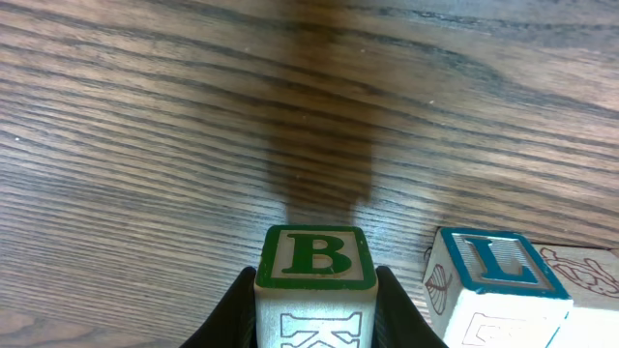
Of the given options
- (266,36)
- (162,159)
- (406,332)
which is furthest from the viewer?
(162,159)

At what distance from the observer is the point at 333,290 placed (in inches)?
3.03

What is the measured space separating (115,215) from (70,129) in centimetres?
3.7

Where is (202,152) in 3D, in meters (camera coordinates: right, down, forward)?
(-0.037, -0.008, 0.108)

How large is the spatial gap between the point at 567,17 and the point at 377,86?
0.050m

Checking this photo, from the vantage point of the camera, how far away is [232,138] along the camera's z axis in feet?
0.344

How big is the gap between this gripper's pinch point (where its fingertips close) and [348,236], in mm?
20

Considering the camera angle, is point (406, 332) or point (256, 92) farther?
point (256, 92)

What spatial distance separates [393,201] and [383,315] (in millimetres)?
46

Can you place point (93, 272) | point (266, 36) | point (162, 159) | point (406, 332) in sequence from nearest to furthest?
point (406, 332) → point (266, 36) → point (162, 159) → point (93, 272)

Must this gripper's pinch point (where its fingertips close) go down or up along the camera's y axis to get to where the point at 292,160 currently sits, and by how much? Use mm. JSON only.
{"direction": "up", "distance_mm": 38}

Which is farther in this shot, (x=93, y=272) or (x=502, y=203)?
(x=93, y=272)

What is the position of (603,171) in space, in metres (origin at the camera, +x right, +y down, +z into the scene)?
(0.092, -0.001, 0.098)

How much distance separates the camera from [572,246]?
0.365 feet

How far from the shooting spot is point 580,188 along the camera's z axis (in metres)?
0.102

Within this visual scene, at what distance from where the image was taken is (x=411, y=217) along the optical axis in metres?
0.113

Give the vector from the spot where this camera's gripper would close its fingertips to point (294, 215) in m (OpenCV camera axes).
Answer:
(-0.005, -0.019, 0.022)

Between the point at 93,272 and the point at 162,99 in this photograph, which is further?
the point at 93,272

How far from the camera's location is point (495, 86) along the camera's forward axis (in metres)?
0.089

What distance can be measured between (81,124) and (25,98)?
1.9 cm

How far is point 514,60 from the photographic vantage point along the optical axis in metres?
0.086

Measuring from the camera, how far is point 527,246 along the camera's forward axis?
104mm

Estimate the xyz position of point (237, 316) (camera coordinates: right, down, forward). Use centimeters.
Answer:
(-1.6, 3.2, 7.0)

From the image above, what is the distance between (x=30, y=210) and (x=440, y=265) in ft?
0.533

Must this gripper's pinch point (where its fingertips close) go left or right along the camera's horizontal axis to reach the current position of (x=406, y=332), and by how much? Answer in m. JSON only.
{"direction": "right", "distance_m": 0.020}

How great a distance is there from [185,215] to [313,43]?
0.080 m

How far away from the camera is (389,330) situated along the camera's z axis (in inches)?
2.71
